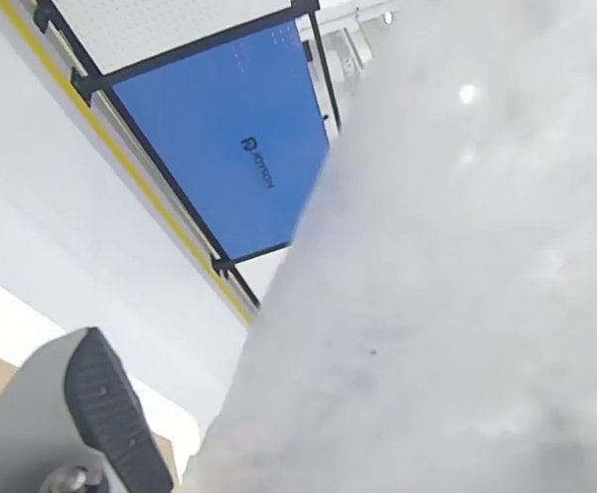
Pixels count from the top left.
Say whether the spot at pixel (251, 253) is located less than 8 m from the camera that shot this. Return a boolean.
true
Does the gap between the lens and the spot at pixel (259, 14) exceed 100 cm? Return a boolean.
true
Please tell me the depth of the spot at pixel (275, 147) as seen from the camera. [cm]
approximately 292.1 cm
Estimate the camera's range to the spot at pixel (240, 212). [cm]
approximately 326.2 cm
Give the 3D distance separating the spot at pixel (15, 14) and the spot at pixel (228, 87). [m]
approximately 0.928 m
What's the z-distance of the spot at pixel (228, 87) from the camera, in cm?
approximately 261.1 cm
